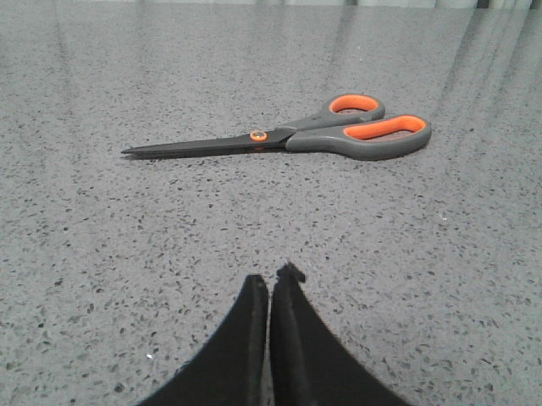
Operator: whether the spot at (x=259, y=377) is farther from the viewer than the scissors near (x=295, y=136)
Robot: No.
Operator: I'd like to know the distance between the spot at (x=449, y=293) and the scissors near (x=295, y=136). (Unit: inches) Round it. Spell it out.
Robot: Five inches.
Operator: Figure out whether the spot at (x=362, y=271) or the spot at (x=315, y=366) is nearer the camera.
Robot: The spot at (x=315, y=366).
Operator: Tell me how far into the scene the spot at (x=449, y=293) sits, measured from the camera. (Unit: inches) Round it. Spell it out.
Robot: Seven inches.
Operator: For this image, determine the depth of the spot at (x=17, y=194). (Unit: inches) Round it. Spell it out.
Robot: Eight inches.
Operator: How far is the spot at (x=460, y=336) from me, looking through this camera? (Unit: inches) Round it. Spell it out.
Robot: Six inches.
Operator: Camera distance of the spot at (x=107, y=101)? (Unit: inches) Round it. Spell it out.
Robot: Twelve inches.
